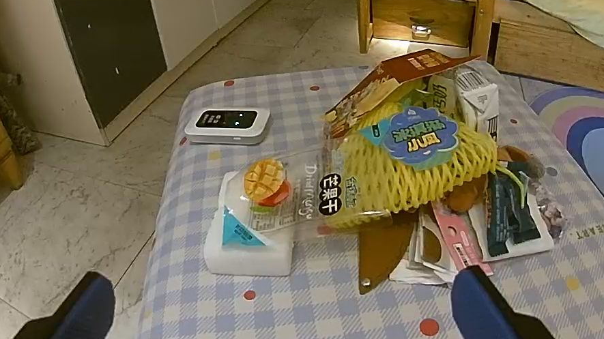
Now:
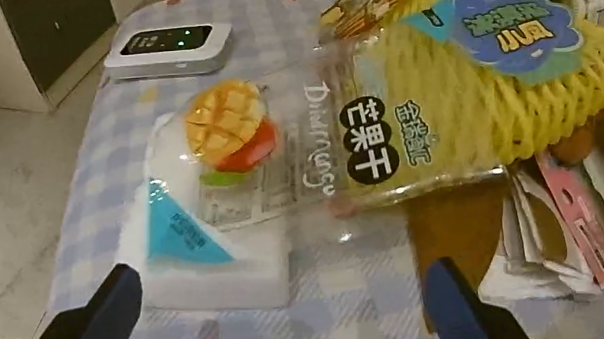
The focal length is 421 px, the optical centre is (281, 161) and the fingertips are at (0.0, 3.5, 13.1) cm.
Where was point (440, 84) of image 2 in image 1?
[373, 168]
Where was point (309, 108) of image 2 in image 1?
[306, 177]
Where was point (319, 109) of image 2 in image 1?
[311, 178]
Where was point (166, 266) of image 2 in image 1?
[232, 249]
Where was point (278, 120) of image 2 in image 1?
[291, 182]
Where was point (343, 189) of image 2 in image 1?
[315, 216]
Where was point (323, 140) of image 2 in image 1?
[310, 193]
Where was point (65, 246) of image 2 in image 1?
[163, 242]
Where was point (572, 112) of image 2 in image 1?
[441, 186]
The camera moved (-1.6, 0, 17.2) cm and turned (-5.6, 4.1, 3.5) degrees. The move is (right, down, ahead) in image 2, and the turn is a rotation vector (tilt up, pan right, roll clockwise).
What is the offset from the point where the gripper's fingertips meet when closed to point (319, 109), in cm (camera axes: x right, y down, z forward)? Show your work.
In image 1: (311, 178)
Lens distortion: too large to triangulate
Estimated depth: about 16.3 cm
Right of the camera = (x - centre x) * depth / focal length = (319 - 281) * 16.3 / 421 = 1.5 cm
Down from the camera = (y - centre y) * depth / focal length = (109 - 161) * 16.3 / 421 = -2.0 cm
From the fingertips = (right, down, depth) - fingertips = (1.5, -2.0, 16.3) - (0.0, 3.5, 13.1) = (1.5, -5.5, 3.2) cm
Between the fingers? no
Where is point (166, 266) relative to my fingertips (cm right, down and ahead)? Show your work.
In image 1: (232, 249)
Lens distortion: small
Corrected for the turn = (232, 249) rotated by (5.6, -4.1, -3.5) degrees = (206, 211)
Shift in y = 211 - 266 = -55 px
Pixels from centre = 211 - 161 = 50 px
Depth = (focal length * move down - pixels from centre * move ahead) / shift = (421 * 0 - 50 * 17.2) / (-55) = (0 - 860) / (-55) = -860 / (-55) = 15.6 cm
Right of the camera: about -4.5 cm
Down from the camera: about 4.1 cm
From the fingertips = (right, down, depth) - fingertips = (-4.5, 4.1, 15.6) - (0.0, 3.5, 13.1) = (-4.5, 0.6, 2.5) cm
Between the fingers? no
